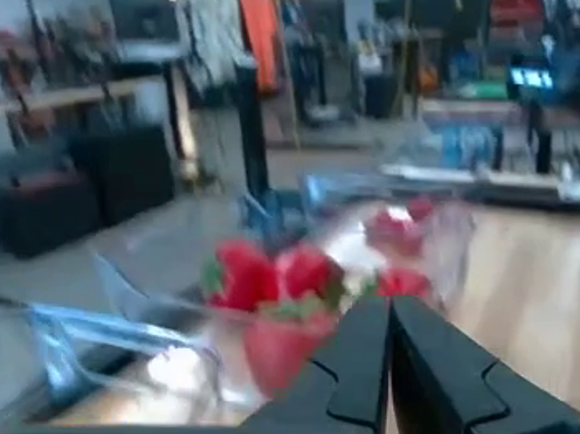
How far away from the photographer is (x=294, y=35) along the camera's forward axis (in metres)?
4.184

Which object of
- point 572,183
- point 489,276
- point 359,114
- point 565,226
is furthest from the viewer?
point 359,114

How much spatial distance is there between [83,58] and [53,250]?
1561 mm

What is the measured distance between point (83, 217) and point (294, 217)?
3064 mm

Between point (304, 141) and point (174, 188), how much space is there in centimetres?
110.4

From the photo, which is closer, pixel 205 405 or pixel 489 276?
pixel 205 405

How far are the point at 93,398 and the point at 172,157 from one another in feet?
12.876

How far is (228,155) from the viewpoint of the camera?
14.662 feet

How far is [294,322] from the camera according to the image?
0.355 m

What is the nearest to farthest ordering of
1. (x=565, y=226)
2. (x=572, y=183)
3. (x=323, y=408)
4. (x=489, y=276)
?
(x=323, y=408) → (x=489, y=276) → (x=565, y=226) → (x=572, y=183)

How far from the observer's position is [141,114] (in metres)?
4.251

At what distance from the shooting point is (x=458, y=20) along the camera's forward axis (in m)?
3.712

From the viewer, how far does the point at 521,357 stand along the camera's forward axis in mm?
394

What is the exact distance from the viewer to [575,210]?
66.9 centimetres

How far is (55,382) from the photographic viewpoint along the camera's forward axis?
40.3 centimetres

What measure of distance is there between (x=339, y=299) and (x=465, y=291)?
147 millimetres

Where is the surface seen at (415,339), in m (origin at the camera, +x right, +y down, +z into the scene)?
(0.019, 0.019, 0.081)

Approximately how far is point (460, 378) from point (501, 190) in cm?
73.0

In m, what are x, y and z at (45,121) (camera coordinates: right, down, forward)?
(-1.721, -0.678, 3.978)

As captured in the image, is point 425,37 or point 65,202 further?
point 425,37

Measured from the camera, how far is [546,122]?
162.8cm

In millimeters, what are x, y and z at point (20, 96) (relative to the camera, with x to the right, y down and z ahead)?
(-1785, -803, 3758)

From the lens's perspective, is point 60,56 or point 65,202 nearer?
point 65,202
